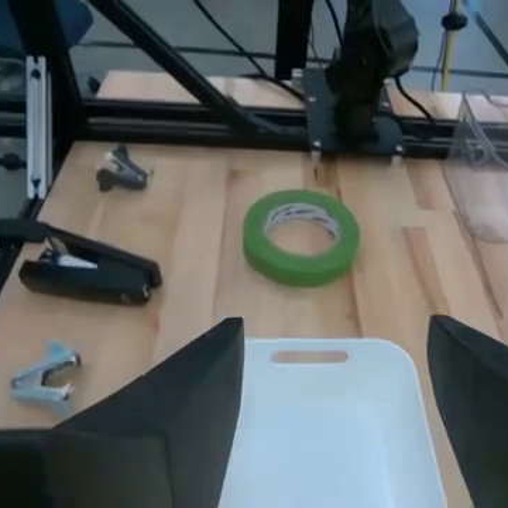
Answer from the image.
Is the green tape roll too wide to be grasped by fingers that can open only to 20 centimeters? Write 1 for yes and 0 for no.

0

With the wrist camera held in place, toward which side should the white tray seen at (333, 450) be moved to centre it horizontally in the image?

Left

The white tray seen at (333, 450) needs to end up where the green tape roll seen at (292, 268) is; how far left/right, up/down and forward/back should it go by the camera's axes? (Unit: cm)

3.2 centimeters left, 13.6 centimeters up and 9.6 centimeters forward

